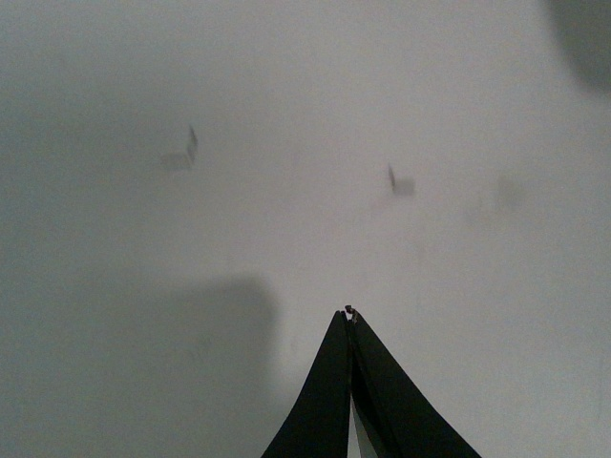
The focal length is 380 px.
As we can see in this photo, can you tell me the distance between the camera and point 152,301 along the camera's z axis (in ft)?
0.500

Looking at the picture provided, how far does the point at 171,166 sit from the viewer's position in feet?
0.578

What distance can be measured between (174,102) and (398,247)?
13.1 centimetres

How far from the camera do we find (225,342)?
0.477ft

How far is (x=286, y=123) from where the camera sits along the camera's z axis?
0.183m

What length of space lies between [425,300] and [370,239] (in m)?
0.033

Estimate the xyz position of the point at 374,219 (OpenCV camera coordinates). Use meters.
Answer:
(0.030, -0.006, 0.166)

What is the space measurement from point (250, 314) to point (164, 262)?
43 millimetres

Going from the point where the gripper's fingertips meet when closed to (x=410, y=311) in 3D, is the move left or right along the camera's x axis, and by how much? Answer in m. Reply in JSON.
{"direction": "right", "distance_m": 0.033}

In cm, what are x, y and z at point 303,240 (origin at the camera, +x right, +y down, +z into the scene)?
(-0.1, 0.3, 16.1)

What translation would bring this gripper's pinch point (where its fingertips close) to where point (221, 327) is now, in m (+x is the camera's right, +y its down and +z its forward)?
(-0.041, 0.015, 0.046)

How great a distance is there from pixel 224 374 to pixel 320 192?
0.278ft

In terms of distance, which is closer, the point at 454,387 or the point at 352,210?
the point at 454,387

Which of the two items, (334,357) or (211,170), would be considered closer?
(334,357)

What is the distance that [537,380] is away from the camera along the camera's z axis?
0.148 meters

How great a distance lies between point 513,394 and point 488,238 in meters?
0.063

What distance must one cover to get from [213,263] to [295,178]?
0.052m

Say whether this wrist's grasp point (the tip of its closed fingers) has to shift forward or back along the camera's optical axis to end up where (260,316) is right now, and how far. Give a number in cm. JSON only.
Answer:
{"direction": "forward", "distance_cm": 4.7}

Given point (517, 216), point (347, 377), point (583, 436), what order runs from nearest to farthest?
point (347, 377) < point (583, 436) < point (517, 216)

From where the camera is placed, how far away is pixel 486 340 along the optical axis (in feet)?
0.497

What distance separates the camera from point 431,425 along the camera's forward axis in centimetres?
6.4

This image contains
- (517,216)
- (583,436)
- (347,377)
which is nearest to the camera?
(347,377)

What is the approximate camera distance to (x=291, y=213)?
0.166m

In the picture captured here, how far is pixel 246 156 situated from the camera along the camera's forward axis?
17.7cm

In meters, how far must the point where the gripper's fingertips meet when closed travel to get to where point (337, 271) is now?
0.055

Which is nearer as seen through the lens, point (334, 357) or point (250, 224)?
point (334, 357)

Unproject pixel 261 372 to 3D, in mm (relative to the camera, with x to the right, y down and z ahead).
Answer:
(-16, 51, 141)
